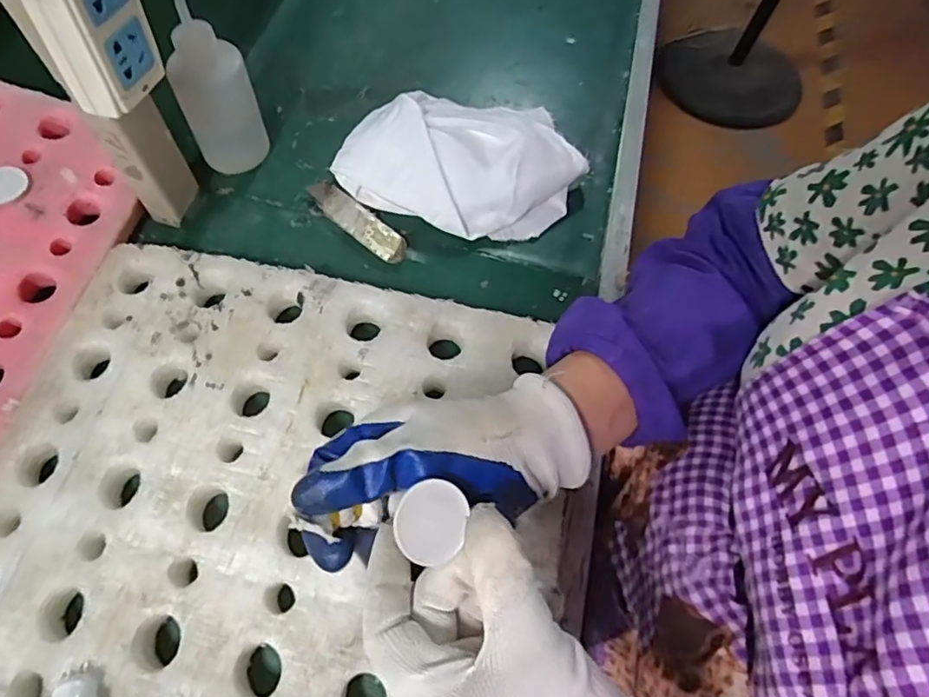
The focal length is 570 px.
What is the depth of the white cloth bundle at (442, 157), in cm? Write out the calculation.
Edge pixels: (337, 151), (575, 183)
Real size ≈ 21.1 cm
Size in pixels = √((575 - 337)² + (183 - 151)²) = 240 px
Depth = focal length × real size / size in pixels = 570 × 21.1 / 240 = 50.1 cm
